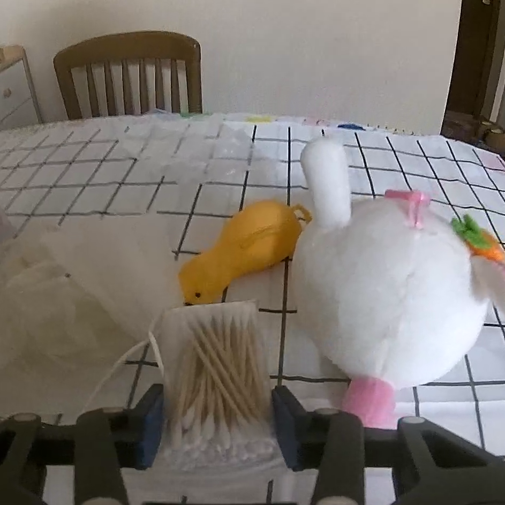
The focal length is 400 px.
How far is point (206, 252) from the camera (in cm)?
25.5
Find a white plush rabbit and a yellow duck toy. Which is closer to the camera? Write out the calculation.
White plush rabbit: pixel (385, 299), depth ≈ 16.0 cm
Yellow duck toy: pixel (241, 256), depth ≈ 25.2 cm
Depths: 16.0 < 25.2
Closer to the camera: white plush rabbit
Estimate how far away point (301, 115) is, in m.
1.08
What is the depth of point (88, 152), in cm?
40.8
